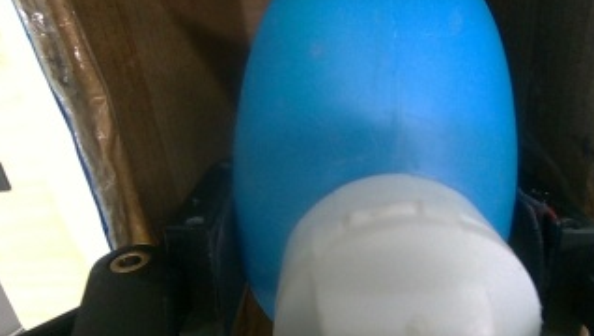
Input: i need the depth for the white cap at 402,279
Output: 5.4 cm
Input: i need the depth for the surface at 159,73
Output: 8.7 cm
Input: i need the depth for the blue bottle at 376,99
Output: 6.8 cm
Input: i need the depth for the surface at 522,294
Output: 5.5 cm
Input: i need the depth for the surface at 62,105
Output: 7.3 cm
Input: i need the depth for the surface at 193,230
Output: 7.1 cm
